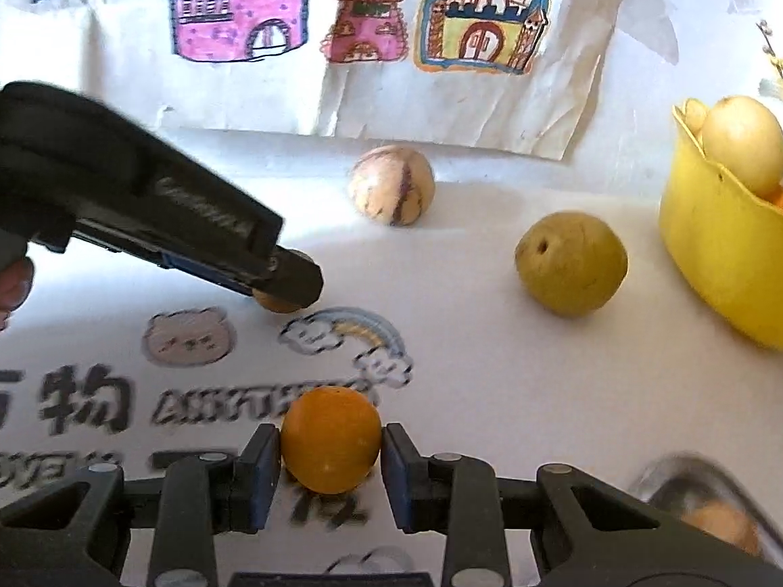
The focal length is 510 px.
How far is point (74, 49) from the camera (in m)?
0.216
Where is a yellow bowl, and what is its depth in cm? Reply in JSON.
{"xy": [731, 269], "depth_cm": 23.2}
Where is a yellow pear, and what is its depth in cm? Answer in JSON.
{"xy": [743, 147], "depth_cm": 19.0}
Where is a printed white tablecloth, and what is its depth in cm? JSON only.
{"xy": [494, 390], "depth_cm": 20.9}
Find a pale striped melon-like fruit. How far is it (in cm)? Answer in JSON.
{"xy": [392, 183], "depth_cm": 26.0}
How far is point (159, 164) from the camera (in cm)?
10.2
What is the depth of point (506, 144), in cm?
31.2
